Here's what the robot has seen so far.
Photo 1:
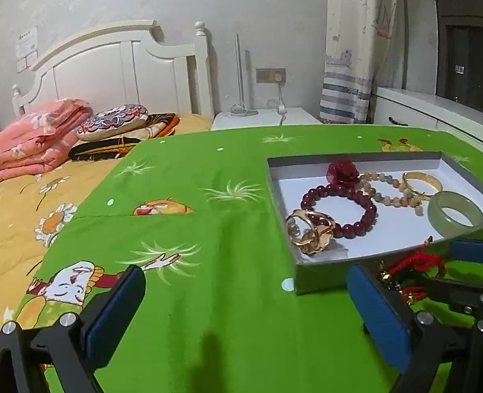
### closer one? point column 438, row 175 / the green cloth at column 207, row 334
green cloth at column 207, row 334

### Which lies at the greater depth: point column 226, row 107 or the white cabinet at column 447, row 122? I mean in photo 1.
point column 226, row 107

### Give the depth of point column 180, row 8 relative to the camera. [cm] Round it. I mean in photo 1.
109

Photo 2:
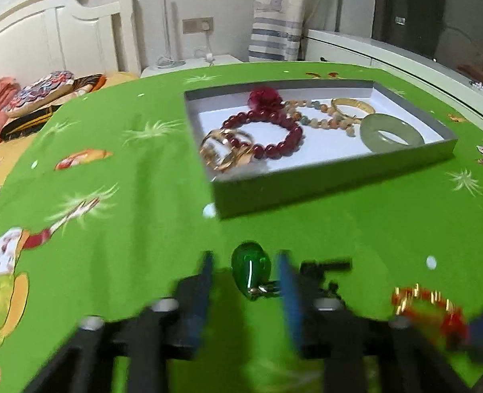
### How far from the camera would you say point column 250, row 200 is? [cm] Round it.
16

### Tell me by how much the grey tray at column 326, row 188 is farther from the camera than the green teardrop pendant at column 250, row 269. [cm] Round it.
5

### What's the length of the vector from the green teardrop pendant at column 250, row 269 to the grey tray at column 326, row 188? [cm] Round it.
9

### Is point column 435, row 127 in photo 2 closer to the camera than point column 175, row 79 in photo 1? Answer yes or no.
yes

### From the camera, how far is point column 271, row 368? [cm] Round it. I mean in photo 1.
12

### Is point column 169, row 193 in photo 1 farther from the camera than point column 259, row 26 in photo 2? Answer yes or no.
no

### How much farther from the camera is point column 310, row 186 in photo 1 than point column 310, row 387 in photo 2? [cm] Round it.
20

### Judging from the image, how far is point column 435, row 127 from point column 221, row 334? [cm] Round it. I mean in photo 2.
33

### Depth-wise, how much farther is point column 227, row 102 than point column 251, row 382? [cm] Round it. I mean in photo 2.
19

